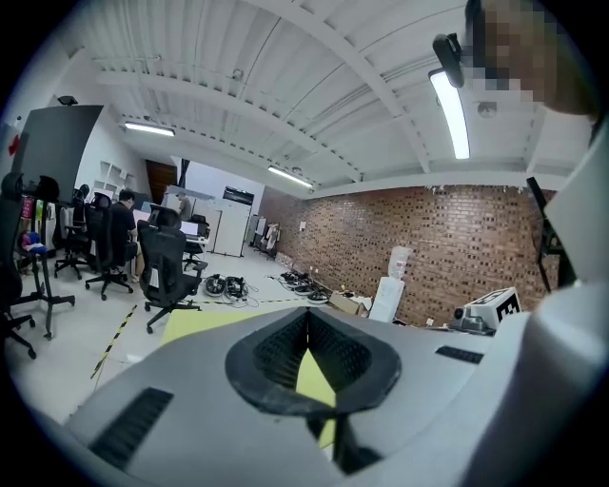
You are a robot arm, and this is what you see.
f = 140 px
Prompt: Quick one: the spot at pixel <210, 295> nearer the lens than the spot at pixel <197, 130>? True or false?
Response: True.

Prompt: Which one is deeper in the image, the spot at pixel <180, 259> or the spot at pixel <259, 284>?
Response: The spot at pixel <259, 284>.

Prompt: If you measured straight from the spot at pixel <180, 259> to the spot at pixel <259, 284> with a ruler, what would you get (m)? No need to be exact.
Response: 2.0 m.

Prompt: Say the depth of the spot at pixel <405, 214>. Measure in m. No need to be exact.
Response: 2.1 m.

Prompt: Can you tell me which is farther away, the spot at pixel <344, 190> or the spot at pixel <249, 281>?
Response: The spot at pixel <344, 190>.

